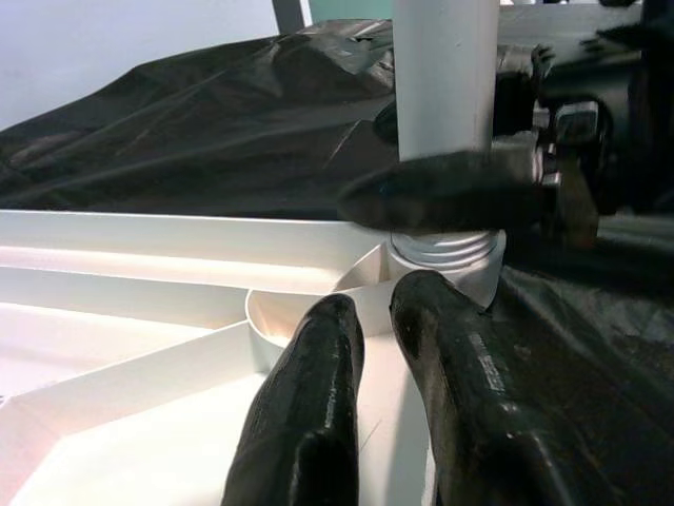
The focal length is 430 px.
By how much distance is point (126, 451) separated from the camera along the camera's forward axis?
0.535 ft

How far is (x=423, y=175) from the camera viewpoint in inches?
5.78

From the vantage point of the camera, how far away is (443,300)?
0.265 feet

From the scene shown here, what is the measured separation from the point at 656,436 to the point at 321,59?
474 mm

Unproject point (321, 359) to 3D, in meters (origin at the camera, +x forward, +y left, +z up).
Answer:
(0.070, 0.004, -0.018)

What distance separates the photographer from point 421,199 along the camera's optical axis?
14.7 centimetres

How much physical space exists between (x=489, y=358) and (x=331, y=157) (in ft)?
0.933

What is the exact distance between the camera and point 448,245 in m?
0.169

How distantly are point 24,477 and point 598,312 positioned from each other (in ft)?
0.805

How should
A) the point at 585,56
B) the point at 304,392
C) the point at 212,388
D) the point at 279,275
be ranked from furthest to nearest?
1. the point at 279,275
2. the point at 212,388
3. the point at 585,56
4. the point at 304,392

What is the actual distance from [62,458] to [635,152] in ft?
0.764

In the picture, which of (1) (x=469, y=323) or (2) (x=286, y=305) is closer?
(1) (x=469, y=323)

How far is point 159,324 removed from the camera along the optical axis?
0.217 meters

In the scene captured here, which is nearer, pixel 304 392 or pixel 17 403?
pixel 304 392

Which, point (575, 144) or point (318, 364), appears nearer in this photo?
point (318, 364)

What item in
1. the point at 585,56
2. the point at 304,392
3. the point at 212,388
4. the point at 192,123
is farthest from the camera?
the point at 192,123

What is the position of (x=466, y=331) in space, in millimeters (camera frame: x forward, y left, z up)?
(70, -20, -13)

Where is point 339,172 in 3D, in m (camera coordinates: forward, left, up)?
(0.314, 0.004, 0.059)

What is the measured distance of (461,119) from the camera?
0.145 metres

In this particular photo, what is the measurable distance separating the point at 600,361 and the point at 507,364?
0.463 feet

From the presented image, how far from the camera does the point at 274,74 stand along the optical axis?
480 mm

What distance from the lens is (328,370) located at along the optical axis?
0.068 m

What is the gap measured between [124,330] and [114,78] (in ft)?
1.536
